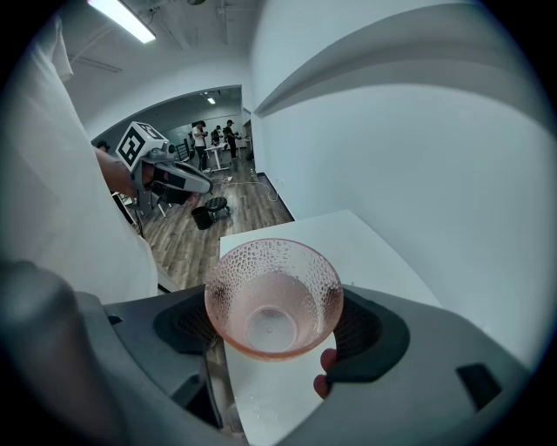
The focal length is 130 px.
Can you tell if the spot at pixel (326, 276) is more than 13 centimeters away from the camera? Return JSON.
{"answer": false}
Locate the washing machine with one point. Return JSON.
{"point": null}
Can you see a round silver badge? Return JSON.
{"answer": false}
